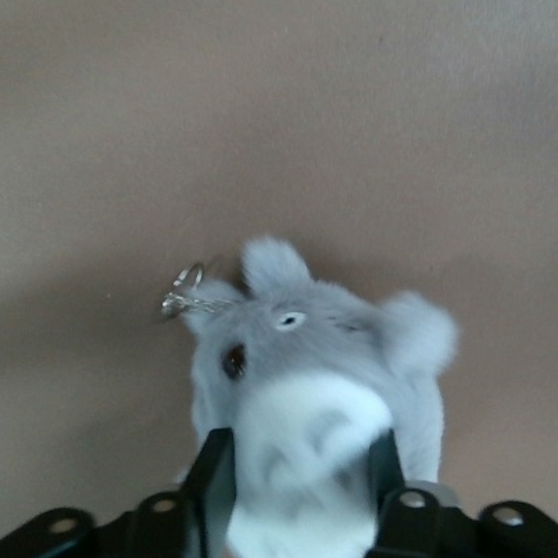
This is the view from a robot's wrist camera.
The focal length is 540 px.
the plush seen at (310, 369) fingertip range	0.034 meters
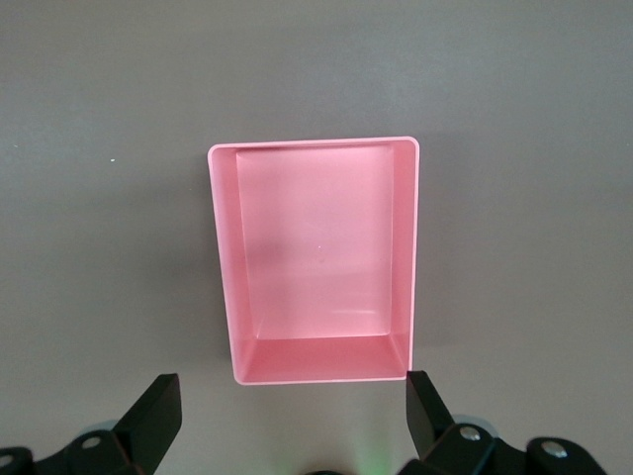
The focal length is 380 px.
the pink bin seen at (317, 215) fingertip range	0.399 meters
